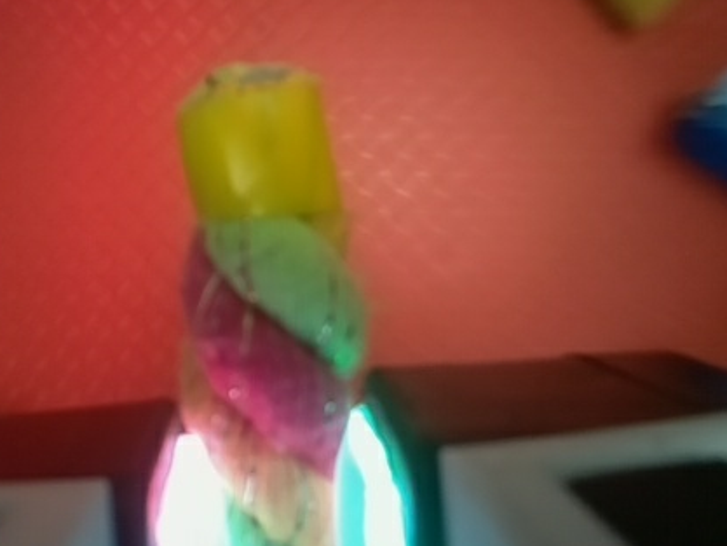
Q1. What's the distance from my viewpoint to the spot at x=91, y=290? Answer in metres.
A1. 0.194 m

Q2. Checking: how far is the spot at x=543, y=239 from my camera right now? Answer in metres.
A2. 0.198 m

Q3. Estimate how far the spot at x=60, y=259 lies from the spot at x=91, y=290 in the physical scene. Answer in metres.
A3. 0.016 m

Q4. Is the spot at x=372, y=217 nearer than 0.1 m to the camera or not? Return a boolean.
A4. false

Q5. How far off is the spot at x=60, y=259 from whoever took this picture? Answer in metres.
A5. 0.193 m

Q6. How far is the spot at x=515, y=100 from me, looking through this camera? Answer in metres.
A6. 0.194 m

